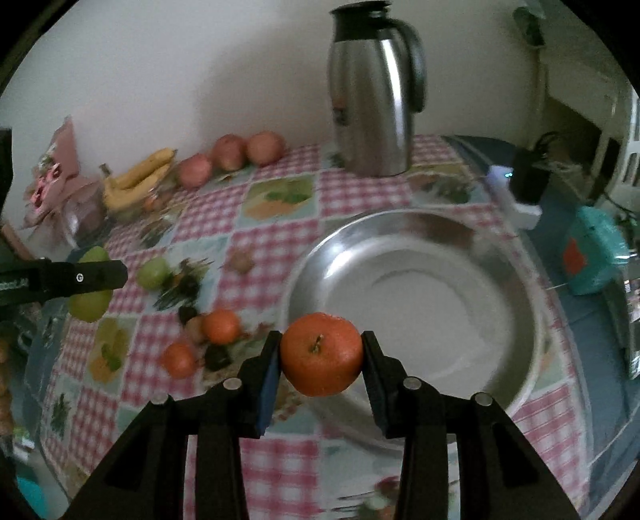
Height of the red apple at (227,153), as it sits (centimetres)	6.2
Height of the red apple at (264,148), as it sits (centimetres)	5.4
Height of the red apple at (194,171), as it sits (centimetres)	5.4
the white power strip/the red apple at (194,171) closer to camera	white power strip
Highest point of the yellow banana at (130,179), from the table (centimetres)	9.6
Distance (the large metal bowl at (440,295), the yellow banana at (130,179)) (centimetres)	61.3
